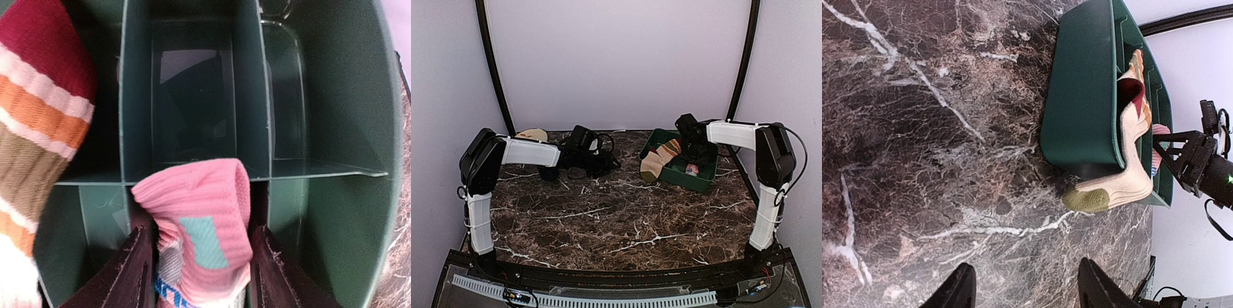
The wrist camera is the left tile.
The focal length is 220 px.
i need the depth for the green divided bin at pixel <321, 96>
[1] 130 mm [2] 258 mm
1
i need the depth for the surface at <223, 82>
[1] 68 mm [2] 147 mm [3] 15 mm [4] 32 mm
2
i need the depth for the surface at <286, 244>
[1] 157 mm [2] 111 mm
1
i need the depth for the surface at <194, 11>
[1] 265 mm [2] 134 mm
2
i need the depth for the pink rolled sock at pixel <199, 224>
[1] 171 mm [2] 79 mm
2
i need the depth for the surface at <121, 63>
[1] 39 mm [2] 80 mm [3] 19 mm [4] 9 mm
2
